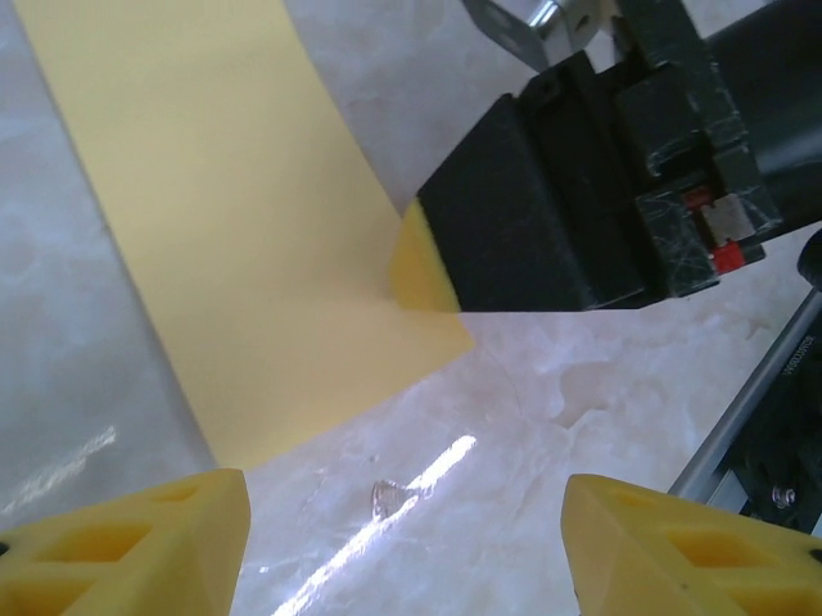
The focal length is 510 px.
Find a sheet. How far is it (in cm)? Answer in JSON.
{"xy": [233, 231], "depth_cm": 18.6}
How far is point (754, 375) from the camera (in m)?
0.31
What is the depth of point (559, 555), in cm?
22.5
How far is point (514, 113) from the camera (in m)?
0.12
